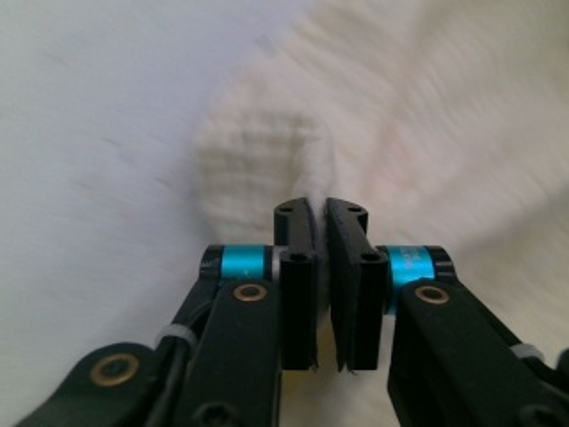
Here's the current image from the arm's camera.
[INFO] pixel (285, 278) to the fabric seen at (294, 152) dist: 6 cm
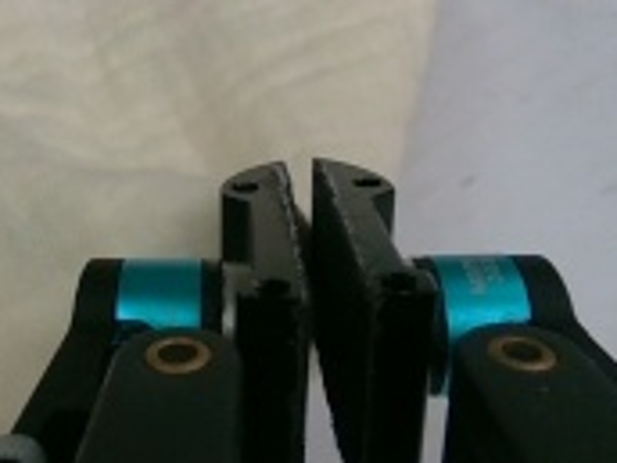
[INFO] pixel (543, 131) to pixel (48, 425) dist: 19 cm
